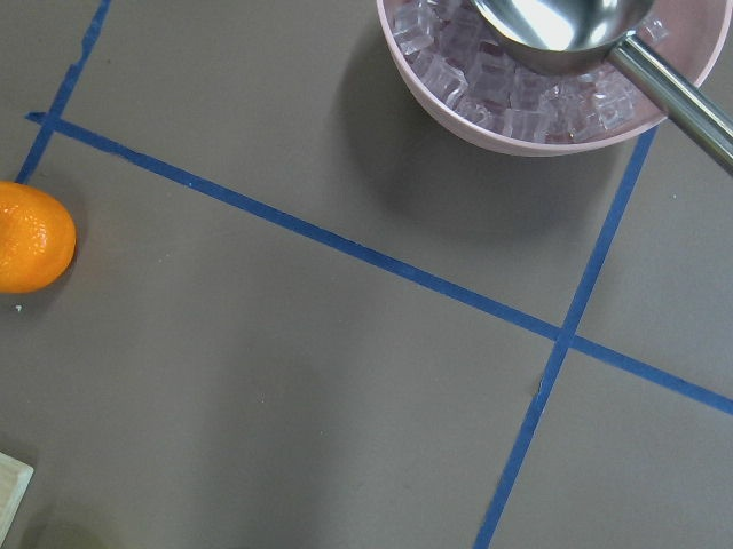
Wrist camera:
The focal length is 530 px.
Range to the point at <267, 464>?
Approx. 0.369 m.
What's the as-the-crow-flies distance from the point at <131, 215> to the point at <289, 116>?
Approx. 0.134 m.
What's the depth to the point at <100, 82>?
Approx. 0.384 m.
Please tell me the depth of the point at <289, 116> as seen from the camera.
Approx. 0.383 m.
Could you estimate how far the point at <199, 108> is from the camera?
Approx. 0.383 m.
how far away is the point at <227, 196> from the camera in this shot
Approx. 0.379 m.
